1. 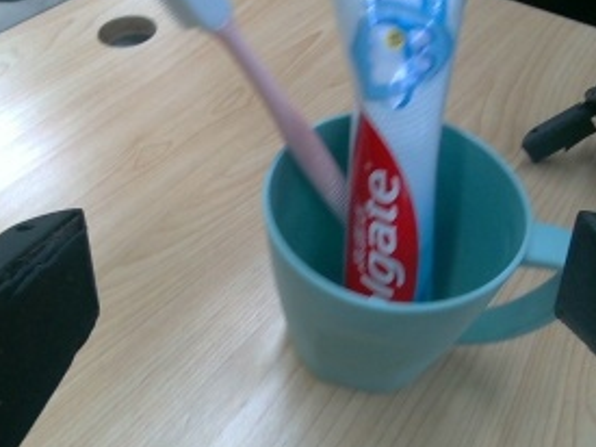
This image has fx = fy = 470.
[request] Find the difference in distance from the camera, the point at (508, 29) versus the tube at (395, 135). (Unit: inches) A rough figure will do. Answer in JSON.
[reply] {"estimate_in": 10}
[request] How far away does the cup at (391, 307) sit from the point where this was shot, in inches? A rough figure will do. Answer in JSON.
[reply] {"estimate_in": 5}
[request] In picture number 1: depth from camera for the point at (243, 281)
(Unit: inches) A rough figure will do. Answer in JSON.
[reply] {"estimate_in": 10}
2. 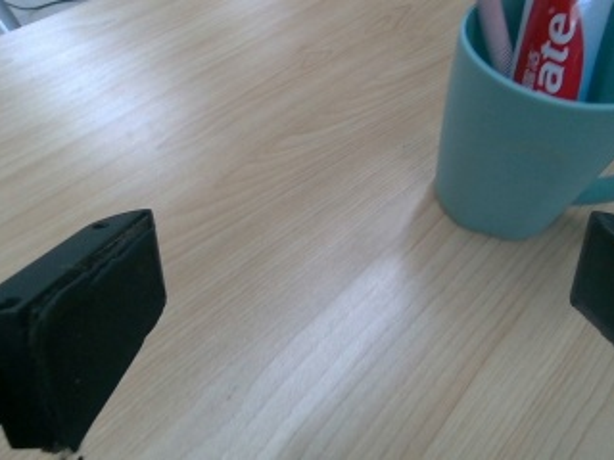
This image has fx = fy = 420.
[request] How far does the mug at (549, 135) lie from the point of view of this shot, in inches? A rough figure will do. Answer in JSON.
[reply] {"estimate_in": 6}
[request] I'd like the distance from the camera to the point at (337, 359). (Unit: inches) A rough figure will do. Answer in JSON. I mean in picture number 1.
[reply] {"estimate_in": 7}
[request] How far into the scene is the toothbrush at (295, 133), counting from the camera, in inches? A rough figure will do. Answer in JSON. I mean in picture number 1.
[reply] {"estimate_in": 6}
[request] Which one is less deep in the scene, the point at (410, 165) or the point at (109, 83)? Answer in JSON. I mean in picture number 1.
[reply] {"estimate": "point at (410, 165)"}
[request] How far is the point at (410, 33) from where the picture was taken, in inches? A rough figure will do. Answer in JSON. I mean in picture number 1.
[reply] {"estimate_in": 5}
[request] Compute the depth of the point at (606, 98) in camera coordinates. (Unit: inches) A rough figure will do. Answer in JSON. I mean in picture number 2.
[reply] {"estimate_in": 8}
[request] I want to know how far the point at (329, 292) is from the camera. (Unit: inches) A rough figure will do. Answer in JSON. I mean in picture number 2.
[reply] {"estimate_in": 9}
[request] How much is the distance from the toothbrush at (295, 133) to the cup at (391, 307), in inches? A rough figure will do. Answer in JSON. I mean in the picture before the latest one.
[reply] {"estimate_in": 3}
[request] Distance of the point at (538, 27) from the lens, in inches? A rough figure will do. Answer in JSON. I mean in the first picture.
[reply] {"estimate_in": 16}
